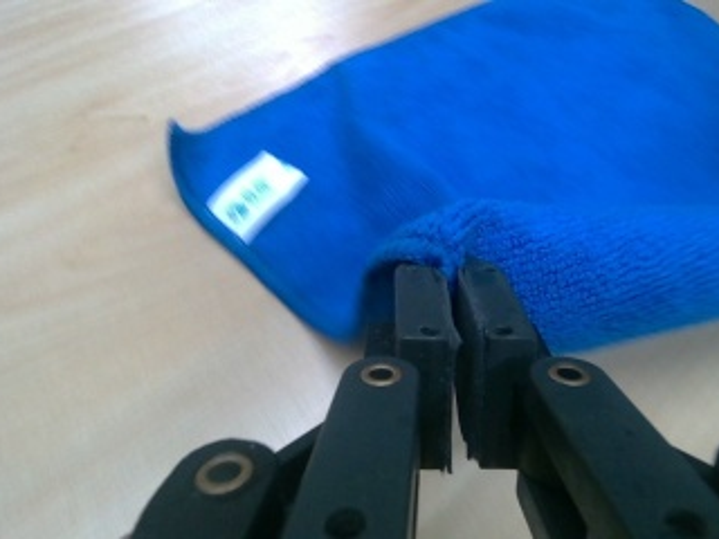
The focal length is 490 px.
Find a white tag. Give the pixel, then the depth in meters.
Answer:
[257, 194], 0.187 meters

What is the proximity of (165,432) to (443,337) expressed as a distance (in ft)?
0.33

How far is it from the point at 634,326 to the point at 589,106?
13.1 centimetres

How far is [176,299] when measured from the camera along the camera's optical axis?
165 millimetres

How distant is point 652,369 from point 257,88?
195mm

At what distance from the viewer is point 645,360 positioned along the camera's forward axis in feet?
0.51

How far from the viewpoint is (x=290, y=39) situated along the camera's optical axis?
0.797 feet

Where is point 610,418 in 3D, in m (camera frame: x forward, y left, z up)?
(0.060, -0.032, -0.019)

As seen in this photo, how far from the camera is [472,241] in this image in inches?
4.25

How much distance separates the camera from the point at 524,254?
109 mm

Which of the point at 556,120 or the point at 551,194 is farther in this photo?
the point at 556,120

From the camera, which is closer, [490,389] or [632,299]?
[490,389]

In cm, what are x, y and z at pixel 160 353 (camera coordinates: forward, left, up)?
(15.5, 6.1, -2.6)

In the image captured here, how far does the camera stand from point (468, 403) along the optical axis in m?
0.08

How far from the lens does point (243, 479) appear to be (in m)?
0.06

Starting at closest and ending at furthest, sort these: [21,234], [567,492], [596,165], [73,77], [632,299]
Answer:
[567,492] → [632,299] → [21,234] → [596,165] → [73,77]

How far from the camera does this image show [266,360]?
0.506ft

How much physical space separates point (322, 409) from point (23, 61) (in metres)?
0.21
